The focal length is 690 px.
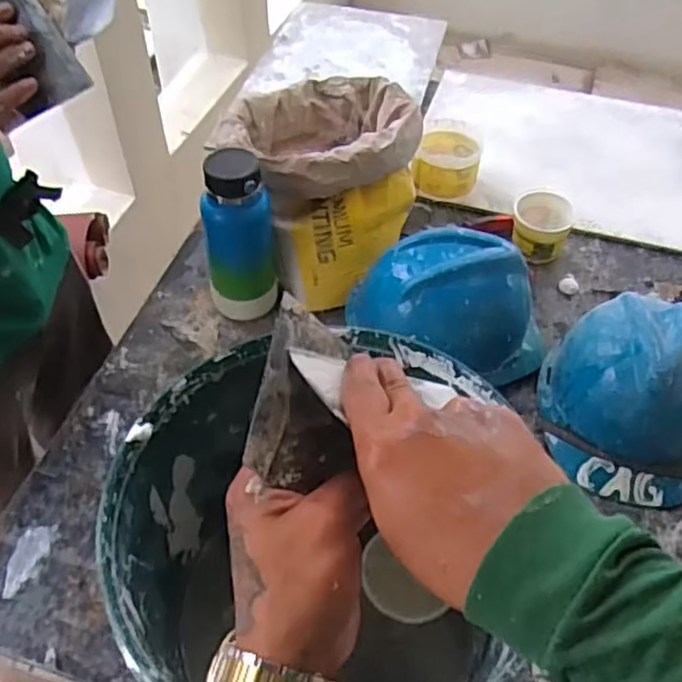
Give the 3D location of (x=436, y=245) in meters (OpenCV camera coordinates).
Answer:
(0.120, -0.120, 0.867)

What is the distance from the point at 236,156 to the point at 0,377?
1.391ft

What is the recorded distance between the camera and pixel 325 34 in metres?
1.476

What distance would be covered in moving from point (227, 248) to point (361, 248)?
185mm

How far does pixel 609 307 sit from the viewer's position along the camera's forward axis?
0.868m

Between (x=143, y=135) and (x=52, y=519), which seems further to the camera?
(x=143, y=135)

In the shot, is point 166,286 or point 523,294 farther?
point 166,286

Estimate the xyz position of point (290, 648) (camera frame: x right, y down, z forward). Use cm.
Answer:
(-2.3, 13.8, 31.2)

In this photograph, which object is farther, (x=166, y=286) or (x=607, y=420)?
(x=166, y=286)

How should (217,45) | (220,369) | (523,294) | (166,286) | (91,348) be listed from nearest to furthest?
(220,369) → (523,294) → (166,286) → (91,348) → (217,45)

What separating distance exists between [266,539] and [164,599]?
0.285 metres

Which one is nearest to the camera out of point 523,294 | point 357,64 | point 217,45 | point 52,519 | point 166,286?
point 52,519

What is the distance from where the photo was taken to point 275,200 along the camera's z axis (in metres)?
0.922

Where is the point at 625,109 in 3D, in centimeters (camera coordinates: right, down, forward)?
(53.6, -43.7, 131.0)

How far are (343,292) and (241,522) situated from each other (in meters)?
0.657

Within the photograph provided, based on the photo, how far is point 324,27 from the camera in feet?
4.904

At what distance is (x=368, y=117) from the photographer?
103.8 cm

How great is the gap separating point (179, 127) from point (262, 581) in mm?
1842

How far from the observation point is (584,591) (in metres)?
0.261

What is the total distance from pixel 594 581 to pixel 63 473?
0.715 m

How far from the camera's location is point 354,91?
1042 mm

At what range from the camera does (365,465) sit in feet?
1.047

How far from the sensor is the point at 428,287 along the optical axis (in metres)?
0.828
